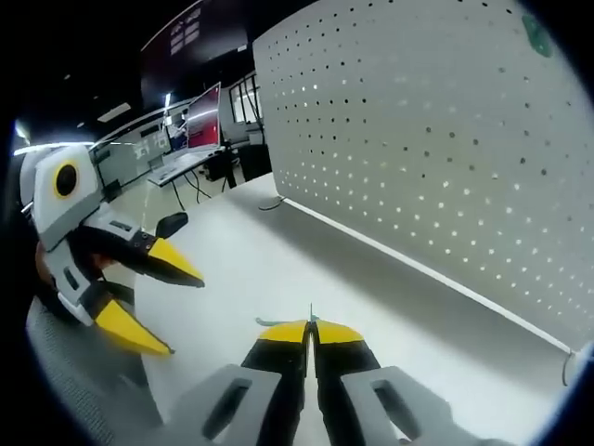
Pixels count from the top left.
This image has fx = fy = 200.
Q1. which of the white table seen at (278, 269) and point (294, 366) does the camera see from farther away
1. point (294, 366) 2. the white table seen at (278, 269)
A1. 2

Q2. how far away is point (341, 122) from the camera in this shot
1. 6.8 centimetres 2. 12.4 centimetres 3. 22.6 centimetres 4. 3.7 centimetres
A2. 3

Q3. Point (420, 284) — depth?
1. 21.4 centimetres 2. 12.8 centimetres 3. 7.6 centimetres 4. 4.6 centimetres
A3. 1

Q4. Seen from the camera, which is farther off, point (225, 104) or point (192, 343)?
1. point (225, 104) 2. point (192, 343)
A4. 1

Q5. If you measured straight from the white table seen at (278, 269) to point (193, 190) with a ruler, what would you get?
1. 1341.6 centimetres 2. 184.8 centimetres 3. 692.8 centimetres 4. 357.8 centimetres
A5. 4

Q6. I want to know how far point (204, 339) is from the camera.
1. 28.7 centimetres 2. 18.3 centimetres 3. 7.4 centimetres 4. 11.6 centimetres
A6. 2

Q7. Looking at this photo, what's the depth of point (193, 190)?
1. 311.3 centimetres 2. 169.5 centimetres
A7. 1

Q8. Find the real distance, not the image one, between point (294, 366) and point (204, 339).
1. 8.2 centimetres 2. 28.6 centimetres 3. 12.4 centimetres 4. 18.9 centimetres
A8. 4

